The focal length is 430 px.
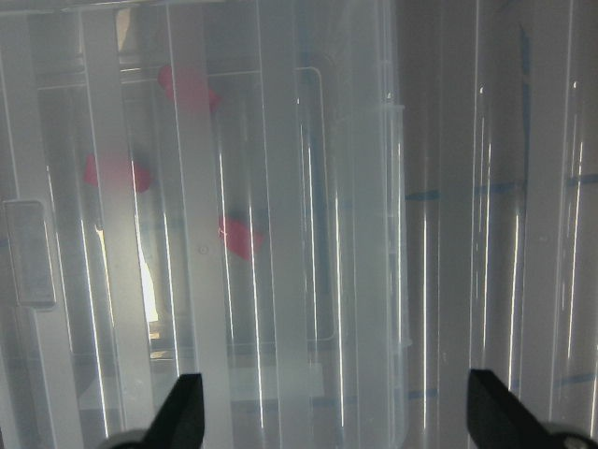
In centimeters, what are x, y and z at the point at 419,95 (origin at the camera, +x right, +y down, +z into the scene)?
(12.4, -13.6, 46.9)

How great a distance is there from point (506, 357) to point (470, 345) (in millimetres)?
47

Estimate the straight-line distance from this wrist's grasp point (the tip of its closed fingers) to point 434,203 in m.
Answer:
0.36

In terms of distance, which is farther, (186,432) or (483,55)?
(483,55)

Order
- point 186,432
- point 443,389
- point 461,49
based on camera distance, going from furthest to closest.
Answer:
point 443,389 > point 461,49 > point 186,432

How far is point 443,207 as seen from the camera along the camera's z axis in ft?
1.60

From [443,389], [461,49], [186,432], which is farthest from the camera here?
[443,389]

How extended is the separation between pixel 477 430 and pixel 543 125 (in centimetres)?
42.9

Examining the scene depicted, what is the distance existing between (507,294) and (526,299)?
0.02 m

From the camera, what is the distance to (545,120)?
47.2 cm

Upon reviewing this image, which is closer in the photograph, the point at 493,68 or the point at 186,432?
the point at 186,432

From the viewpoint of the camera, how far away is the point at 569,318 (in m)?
0.51

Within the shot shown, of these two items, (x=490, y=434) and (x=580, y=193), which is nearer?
(x=490, y=434)

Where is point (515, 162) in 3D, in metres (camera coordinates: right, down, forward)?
(0.234, -0.066, 0.479)

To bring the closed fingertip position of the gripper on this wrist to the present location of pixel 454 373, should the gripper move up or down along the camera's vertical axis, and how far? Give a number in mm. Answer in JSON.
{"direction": "down", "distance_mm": 122}

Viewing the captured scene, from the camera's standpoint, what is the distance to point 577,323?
1.664 feet

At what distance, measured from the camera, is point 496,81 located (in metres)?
0.47

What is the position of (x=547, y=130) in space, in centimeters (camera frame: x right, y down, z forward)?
(26.6, -10.0, 47.4)

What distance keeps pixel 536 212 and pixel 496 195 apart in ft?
0.17

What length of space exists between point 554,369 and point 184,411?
0.53 meters

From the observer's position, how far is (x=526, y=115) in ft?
1.55

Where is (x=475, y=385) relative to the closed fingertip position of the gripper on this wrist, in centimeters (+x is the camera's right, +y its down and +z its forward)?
(4.5, -0.7, -1.9)

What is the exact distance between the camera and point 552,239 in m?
0.49

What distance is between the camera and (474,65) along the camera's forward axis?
1.522ft

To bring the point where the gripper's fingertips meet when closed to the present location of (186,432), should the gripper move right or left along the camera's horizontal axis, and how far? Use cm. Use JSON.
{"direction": "left", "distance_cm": 4.6}

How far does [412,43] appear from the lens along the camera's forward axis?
46.0cm

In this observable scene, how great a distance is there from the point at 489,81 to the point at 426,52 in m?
0.07
